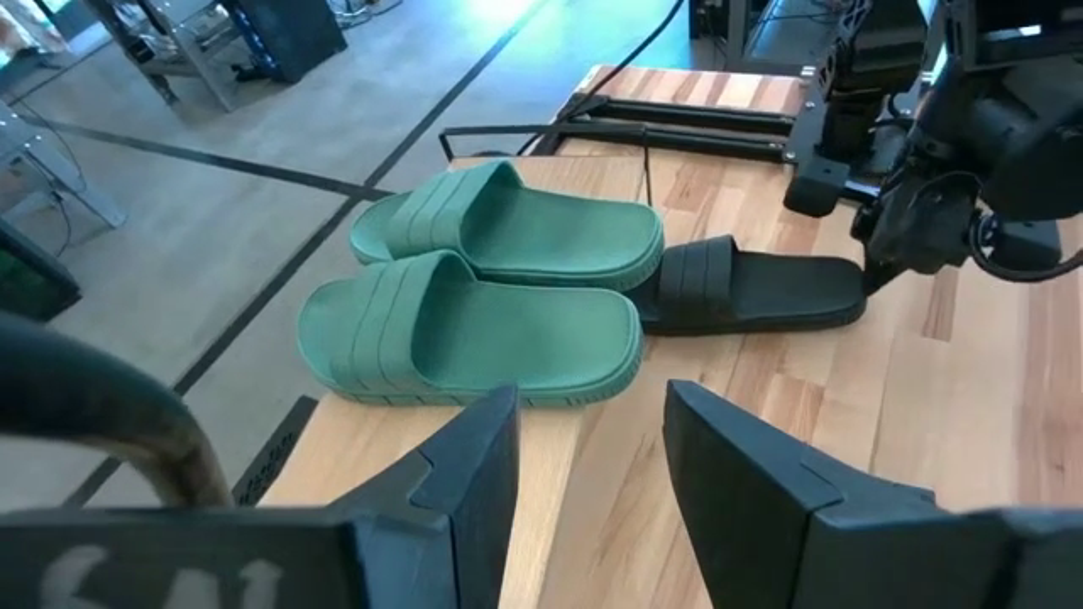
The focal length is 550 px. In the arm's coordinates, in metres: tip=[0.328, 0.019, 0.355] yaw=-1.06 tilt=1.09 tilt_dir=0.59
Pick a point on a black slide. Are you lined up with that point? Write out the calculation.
Black slide: pixel (720, 290)
Where the gripper would land, going straight down: below the image
Offset right in the image ≈ 0.111 m
Offset up in the image ≈ 0.306 m
Image right, in the arm's axes = (cos(yaw), sin(yaw)) = (cos(-1.06), sin(-1.06)) = (0.489, -0.872)
Image up, in the arm's axes = (-sin(yaw), cos(yaw)) = (0.872, 0.489)
Move = offset right * image right + offset up * image up = 0.111 * (0.489, -0.872) + 0.306 * (0.872, 0.489) = (0.321, 0.053) m
Goal = tip + move = (0.328, 0.019) + (0.321, 0.053) = (0.649, 0.072) m
Length of the move = sqrt(0.321^2 + 0.053^2) = 0.325 m
Lined up (within 0.02 m)? 0.325 >= 0.02, so no
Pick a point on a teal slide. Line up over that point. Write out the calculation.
Teal slide: pixel (535, 237)
Where the gripper would land, going straight down: below the image
Offset right in the image ≈ -0.046 m
Offset up in the image ≈ 0.273 m
Image right, in the arm's axes = (cos(yaw), sin(yaw)) = (cos(-1.06), sin(-1.06)) = (0.489, -0.872)
Image up, in the arm's axes = (-sin(yaw), cos(yaw)) = (0.872, 0.489)
Move = offset right * image right + offset up * image up = -0.046 * (0.489, -0.872) + 0.273 * (0.872, 0.489) = (0.216, 0.174) m
Goal = tip + move = (0.328, 0.019) + (0.216, 0.174) = (0.544, 0.193) m
Length of the move = sqrt(0.216^2 + 0.174^2) = 0.277 m
Already lined up (within 0.02 m)? 0.277 >= 0.02, so no
